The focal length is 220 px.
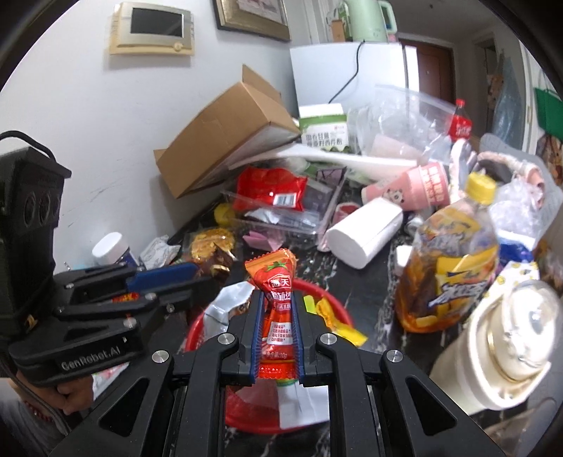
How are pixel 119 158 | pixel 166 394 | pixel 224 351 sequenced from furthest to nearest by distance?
pixel 119 158, pixel 224 351, pixel 166 394

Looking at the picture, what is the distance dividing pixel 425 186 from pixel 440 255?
22.6 cm

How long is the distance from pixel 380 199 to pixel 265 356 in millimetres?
351

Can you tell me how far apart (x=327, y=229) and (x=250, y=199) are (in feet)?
0.459

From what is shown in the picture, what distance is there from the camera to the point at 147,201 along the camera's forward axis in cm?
41.7

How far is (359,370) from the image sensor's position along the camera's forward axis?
0.059m

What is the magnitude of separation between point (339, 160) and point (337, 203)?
0.125 m

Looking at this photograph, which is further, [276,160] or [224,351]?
[276,160]

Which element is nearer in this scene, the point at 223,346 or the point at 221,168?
the point at 223,346

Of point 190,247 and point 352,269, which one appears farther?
point 190,247

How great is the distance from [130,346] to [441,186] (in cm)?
43.7

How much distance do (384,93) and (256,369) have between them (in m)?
0.498

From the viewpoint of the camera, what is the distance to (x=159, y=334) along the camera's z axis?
0.275 meters

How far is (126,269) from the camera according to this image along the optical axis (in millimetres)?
142

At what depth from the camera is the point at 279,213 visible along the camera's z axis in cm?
38.4

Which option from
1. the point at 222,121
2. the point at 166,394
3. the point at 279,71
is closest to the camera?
the point at 166,394

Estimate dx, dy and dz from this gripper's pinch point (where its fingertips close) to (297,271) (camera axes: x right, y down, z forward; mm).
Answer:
(31, 14, 213)

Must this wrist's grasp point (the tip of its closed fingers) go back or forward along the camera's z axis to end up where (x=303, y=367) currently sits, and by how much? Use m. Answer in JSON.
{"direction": "back", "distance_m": 0.061}

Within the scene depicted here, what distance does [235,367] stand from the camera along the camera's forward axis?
0.219 ft

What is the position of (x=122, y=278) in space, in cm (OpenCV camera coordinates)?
(-12.0, 3.0, 13.5)

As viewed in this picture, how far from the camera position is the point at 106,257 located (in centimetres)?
29.0

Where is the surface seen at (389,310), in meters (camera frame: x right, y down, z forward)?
(0.154, 0.097, 0.257)

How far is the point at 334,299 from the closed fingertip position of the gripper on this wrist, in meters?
0.117

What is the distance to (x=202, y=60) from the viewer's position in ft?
1.354

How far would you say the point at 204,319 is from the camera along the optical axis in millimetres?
198

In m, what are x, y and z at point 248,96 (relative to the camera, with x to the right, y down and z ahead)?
(-0.042, -0.211, 0.267)

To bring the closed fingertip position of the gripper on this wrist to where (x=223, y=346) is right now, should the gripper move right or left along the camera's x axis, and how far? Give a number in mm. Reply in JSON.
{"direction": "left", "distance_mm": 21}
